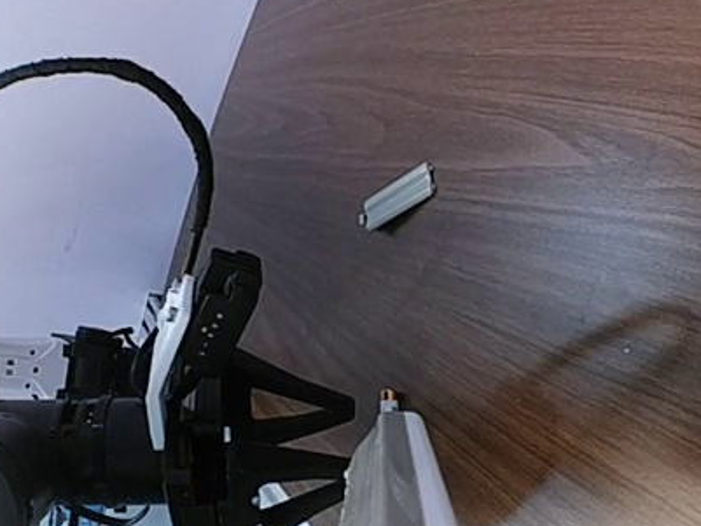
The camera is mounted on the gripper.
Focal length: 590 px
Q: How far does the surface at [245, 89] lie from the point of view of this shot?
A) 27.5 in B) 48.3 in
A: A
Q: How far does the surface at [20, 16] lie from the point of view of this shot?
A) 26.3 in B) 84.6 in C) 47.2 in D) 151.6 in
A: A
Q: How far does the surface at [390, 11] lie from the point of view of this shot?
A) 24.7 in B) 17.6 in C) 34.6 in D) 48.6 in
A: B
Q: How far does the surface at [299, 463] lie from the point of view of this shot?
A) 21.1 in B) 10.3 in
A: B
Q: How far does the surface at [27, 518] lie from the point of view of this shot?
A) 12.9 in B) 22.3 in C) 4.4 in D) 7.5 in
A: D
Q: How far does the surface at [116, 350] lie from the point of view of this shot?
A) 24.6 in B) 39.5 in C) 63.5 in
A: A
